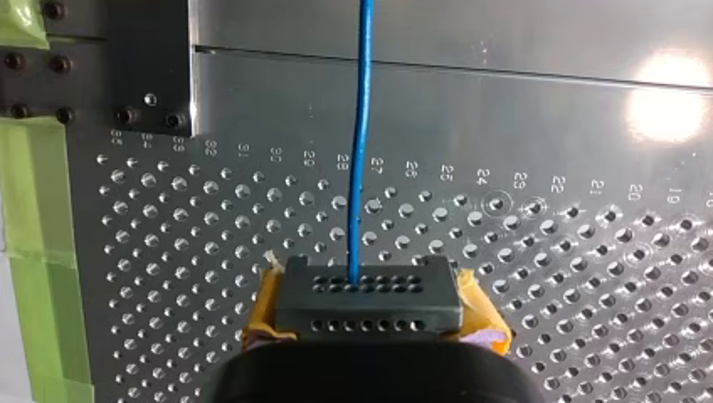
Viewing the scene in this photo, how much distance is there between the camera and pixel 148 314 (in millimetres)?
345

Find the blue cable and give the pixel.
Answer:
(362, 126)

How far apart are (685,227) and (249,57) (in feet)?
0.839

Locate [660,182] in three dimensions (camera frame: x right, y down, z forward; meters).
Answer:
(0.160, -0.018, 0.270)

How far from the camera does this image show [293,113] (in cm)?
28.9

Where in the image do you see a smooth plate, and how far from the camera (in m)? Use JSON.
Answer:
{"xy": [505, 101], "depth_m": 0.270}

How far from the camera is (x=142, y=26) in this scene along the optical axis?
28.4 centimetres

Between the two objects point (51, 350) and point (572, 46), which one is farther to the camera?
point (51, 350)

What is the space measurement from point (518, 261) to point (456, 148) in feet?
0.249

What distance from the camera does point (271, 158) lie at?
299 mm

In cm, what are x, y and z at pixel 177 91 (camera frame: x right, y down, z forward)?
(-10.4, -7.1, 29.0)

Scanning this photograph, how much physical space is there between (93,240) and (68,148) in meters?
0.061

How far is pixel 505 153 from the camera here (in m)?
0.278

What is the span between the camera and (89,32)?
0.292 metres

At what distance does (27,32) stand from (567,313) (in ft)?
1.170

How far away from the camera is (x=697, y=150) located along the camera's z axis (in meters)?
0.262

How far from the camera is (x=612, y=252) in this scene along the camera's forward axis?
28.4cm

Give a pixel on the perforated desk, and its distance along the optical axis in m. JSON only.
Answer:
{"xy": [589, 284], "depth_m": 0.293}

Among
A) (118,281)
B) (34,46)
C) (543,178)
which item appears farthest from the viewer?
(118,281)

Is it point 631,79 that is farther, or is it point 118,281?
point 118,281

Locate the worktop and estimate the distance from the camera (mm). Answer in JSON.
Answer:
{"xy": [545, 277], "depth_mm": 295}
